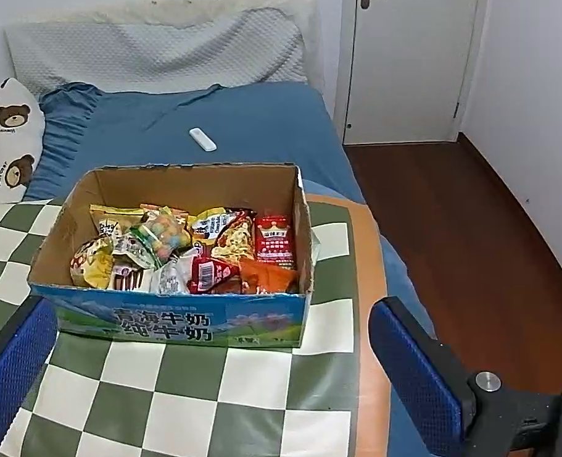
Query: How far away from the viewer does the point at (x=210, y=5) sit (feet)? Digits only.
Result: 4.7
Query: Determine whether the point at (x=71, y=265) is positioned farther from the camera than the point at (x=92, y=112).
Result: no
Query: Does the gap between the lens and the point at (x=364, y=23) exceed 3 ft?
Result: yes
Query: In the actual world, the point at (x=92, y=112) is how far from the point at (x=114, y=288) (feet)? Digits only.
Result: 4.3
